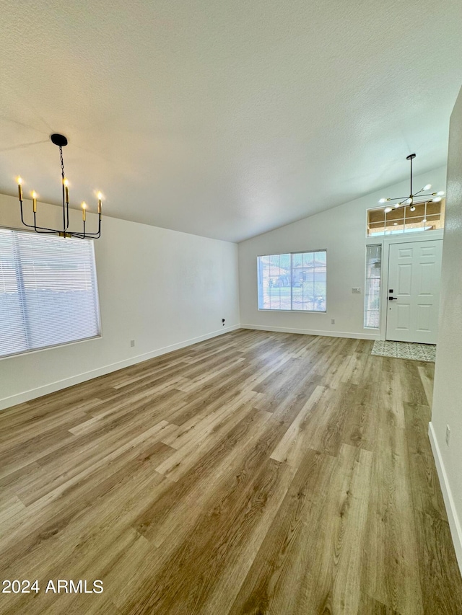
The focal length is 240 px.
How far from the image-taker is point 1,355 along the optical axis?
2.75 metres

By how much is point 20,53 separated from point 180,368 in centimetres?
355

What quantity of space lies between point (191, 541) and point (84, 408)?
2.08 meters

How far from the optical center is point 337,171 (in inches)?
142

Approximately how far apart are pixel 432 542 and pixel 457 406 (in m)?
0.71

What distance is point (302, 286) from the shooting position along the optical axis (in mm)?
6055

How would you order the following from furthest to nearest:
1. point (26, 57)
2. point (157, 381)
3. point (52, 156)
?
point (157, 381), point (52, 156), point (26, 57)

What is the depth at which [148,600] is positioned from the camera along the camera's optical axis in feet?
3.34

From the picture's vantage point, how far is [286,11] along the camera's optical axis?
54.7 inches

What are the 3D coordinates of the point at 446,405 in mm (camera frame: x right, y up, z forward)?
(1457, -664, 1595)

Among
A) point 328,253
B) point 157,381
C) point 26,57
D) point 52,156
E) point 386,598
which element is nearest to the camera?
point 386,598

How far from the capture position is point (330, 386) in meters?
3.05

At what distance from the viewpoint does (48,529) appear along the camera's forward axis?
136 centimetres

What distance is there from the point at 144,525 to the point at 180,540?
0.80 ft

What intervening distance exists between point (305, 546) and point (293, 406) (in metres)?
1.42

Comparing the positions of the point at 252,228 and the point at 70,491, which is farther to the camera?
the point at 252,228

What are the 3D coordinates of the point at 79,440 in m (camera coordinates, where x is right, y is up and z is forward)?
(-1.39, -1.22, 2.17)

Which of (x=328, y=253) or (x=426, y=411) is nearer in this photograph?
(x=426, y=411)

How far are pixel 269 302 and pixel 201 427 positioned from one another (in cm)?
473

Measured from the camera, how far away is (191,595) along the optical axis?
1.04 metres

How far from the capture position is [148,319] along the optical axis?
4.39 metres

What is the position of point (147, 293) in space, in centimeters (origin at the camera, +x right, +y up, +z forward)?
(-154, 25, 434)

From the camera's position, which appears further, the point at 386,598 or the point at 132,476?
the point at 132,476
